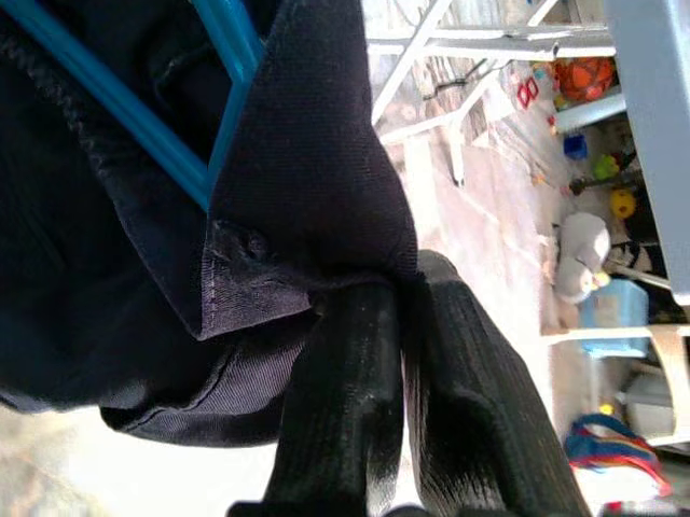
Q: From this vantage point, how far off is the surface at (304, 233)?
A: about 3.0 in
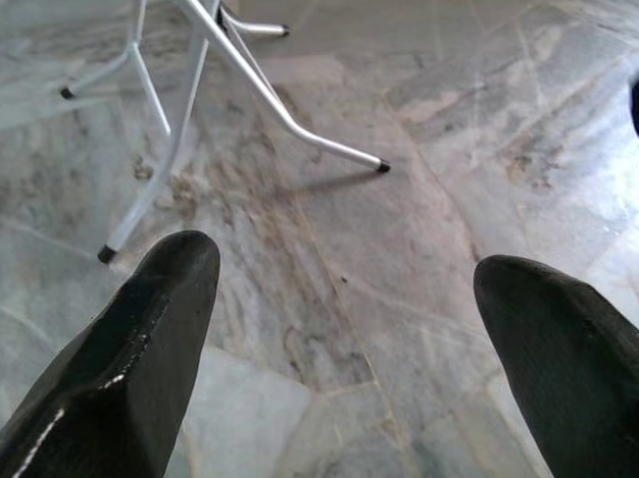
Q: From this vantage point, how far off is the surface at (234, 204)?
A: about 34.7 in
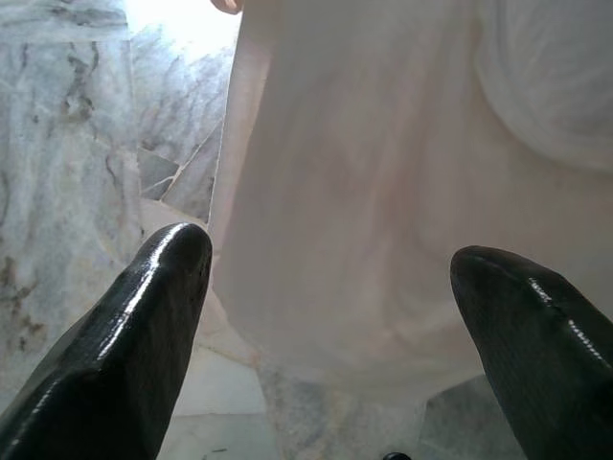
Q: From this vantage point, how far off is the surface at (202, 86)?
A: about 37.9 in
